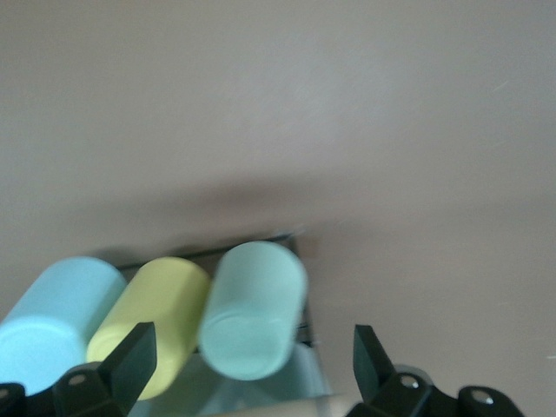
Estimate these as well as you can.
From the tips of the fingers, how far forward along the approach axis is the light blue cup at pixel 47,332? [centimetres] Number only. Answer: 3.8
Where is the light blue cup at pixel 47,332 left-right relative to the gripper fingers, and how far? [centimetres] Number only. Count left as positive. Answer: 13.1
